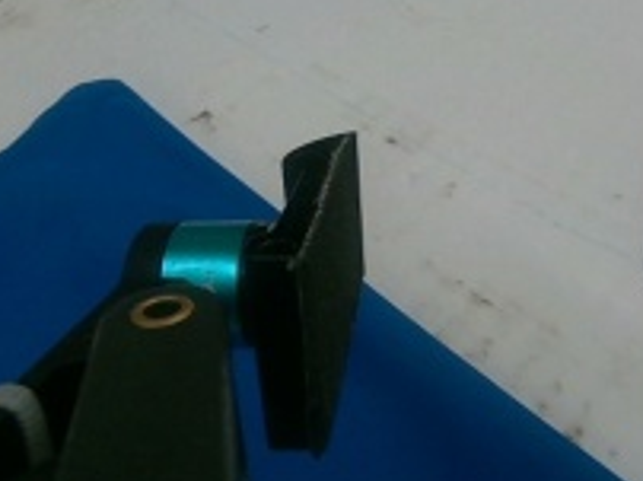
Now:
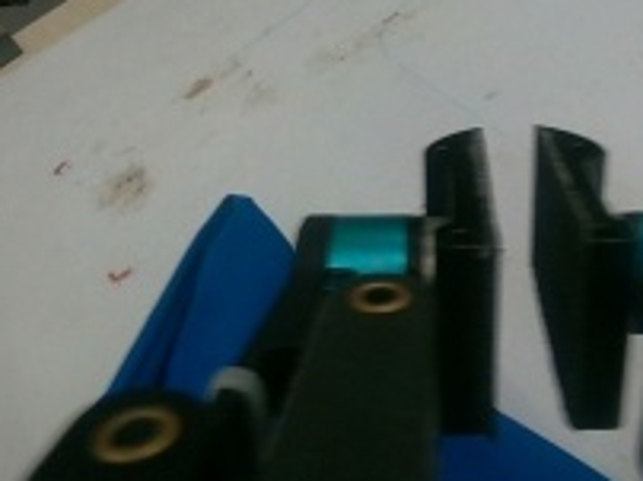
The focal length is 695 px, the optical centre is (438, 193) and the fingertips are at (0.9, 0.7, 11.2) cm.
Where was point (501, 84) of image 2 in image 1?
[273, 19]
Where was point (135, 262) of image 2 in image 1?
out of view
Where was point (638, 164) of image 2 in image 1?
[399, 86]
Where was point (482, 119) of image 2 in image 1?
[254, 48]
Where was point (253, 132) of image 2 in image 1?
[1, 54]
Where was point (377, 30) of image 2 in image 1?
out of view
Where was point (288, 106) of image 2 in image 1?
[44, 32]
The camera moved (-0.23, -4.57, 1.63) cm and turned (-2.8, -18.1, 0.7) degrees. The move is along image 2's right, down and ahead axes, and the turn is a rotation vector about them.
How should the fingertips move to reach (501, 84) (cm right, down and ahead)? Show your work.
Match in image 1: (273, 19)
Lens distortion: small
Without the rotation = (273, 19) rotated by (2.8, 18.1, -0.7) degrees = (493, -12)
Parallax in y = -12 − 84 = -96 px
Pixels from centre = -12 − 193 = -205 px
Depth = (focal length × move down − pixels from centre × move ahead) ÷ parallax = (695 × (-4.57) − (-205) × 1.63) ÷ (-96) = (-3176.15 − (-334.15)) ÷ (-96) = -2842 ÷ (-96) = 29.6 cm
Right of the camera = (x − centre x) × depth ÷ focal length = (501 − 438) × 29.6 ÷ 695 = 2.7 cm
Down from the camera = (y − centre y) × depth ÷ focal length = (84 − 193) × 29.6 ÷ 695 = -4.6 cm
From the fingertips = (right, down, depth) − fingertips = (2.7, -4.6, 29.6) − (0.9, 0.7, 11.2) = (1.8, -5.3, 18.4) cm
Between the fingers? no
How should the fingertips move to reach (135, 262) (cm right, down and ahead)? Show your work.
Match in image 1: out of view, so can't triangulate
Depth ≈ 28.9 cm
Right of the camera = (x − centre x) × depth ÷ focal length = (135 − 438) × 28.9 ÷ 695 = -12.6 cm
Down from the camera = (y − centre y) × depth ÷ focal length = (262 − 193) × 28.9 ÷ 695 = 2.9 cm
From the fingertips = (right, down, depth) − fingertips = (-12.6, 2.9, 28.9) − (0.9, 0.7, 11.2) = (-13.5, 2.2, 17.7) cm
Between the fingers? no
